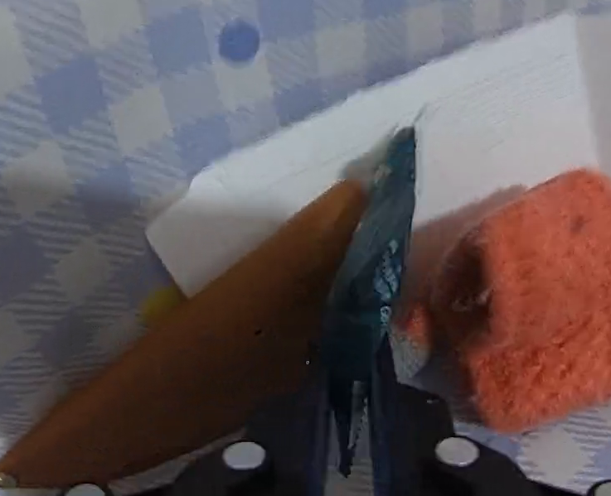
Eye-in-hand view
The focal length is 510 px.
What distance separates the point at [589, 266] from the white box at [504, 113]? Reply in plain English.
Answer: Roughly 5.3 cm in a straight line.
Of the white box at [504, 113] and the orange knitted glove at [562, 304], which lies nearer to the camera? Reply in plain English.
Answer: The orange knitted glove is closest.
Quick one: depth of the point at [180, 147]? Reply in plain English.
Answer: Roughly 12.9 cm.
Would you say the point at [247, 388] is behind the point at [10, 268], depth-wise, from the camera's view?
Answer: yes
Need the closer of the point at [589, 266] and the point at [535, 12] to the camera. Reply in plain English.
Answer: The point at [589, 266], it seems.
